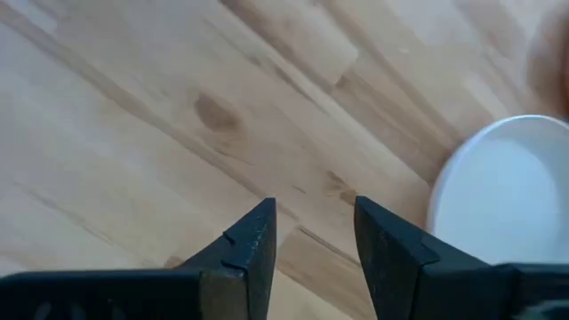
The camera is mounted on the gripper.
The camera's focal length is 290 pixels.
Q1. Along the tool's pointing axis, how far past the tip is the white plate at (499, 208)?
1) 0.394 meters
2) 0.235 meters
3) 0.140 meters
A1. 3

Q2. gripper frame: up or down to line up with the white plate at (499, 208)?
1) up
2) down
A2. 2

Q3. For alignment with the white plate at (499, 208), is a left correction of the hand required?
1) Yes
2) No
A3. 2

